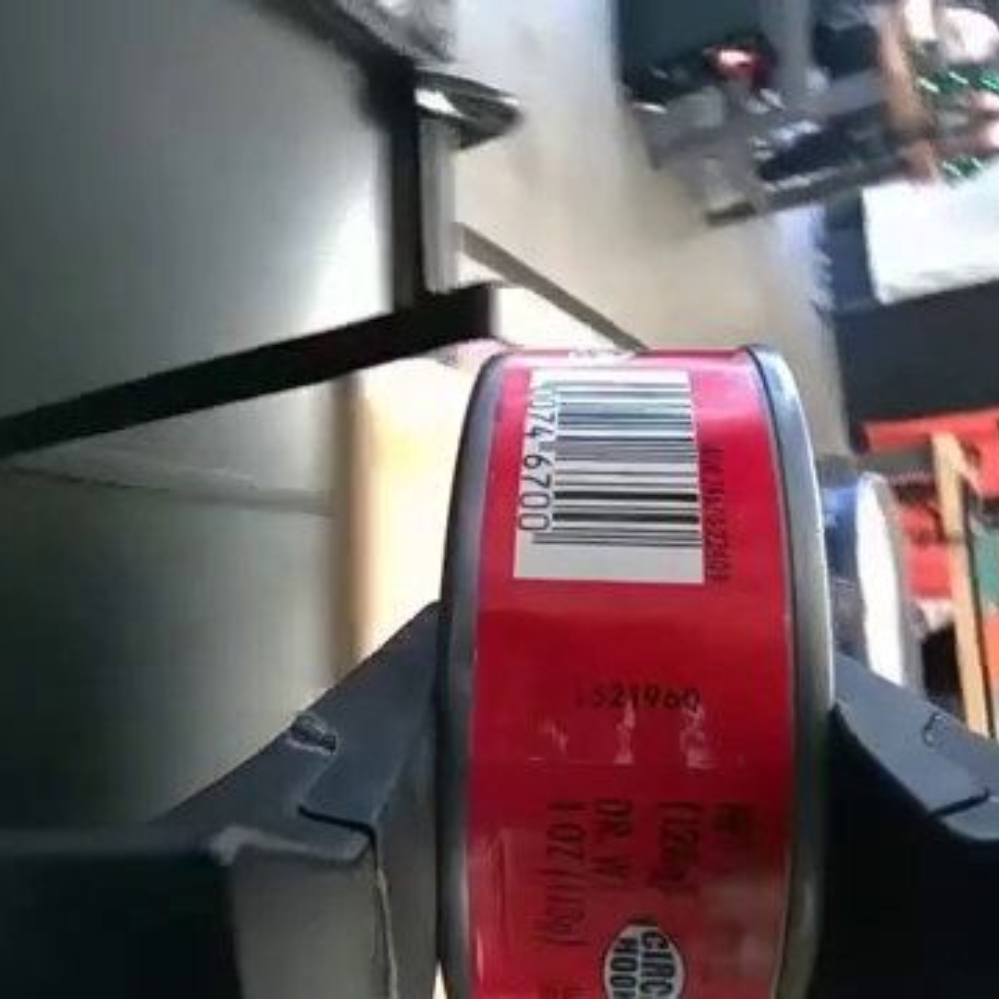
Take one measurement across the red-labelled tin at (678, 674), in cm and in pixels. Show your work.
Actual span ≈ 3.3 cm
Endpoints: (445, 674), (828, 674)
Span in the image = 828 − 445 = 383 px
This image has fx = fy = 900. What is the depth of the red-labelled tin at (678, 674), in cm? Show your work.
Depth = focal length × actual span ÷ span in the image = 900 × 3.3 ÷ 383 = 7.8 cm
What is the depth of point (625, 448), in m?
0.087
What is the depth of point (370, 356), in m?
0.175
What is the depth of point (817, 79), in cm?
265.9
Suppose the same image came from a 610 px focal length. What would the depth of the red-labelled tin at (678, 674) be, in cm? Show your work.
Depth = focal length × actual span ÷ span in the image = 610 × 3.3 ÷ 383 = 5.3 cm
